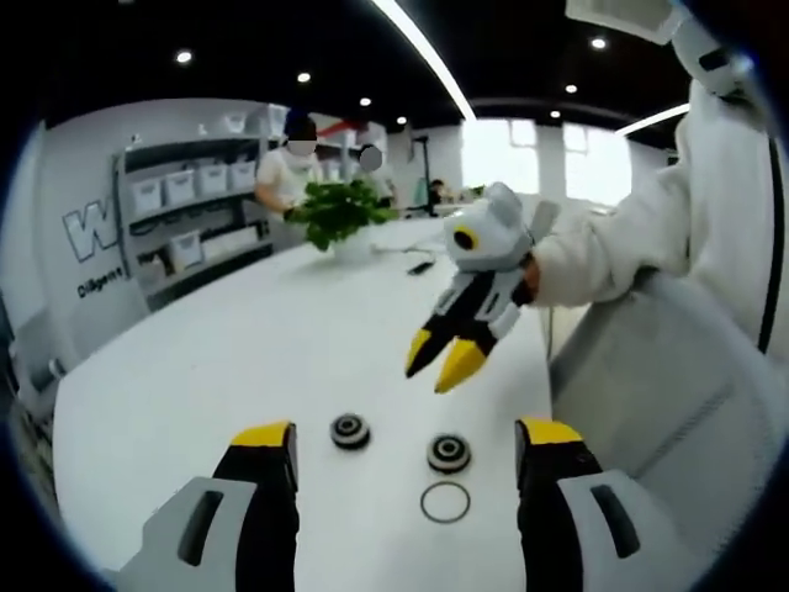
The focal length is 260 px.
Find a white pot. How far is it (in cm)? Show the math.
Position in the image: (354, 249)
Edge pixels: (333, 244), (371, 244)
Size in pixels = 371 - 333 = 38 px
Actual size ≈ 13.6 cm
Depth = focal length · actual size / size in pixels = 260 · 13.6 / 38 = 93.1 cm
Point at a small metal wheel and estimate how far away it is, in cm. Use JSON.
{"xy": [349, 431], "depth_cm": 24.6}
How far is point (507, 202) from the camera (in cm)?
21.3
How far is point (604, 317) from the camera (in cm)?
26.6
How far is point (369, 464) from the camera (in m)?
0.23
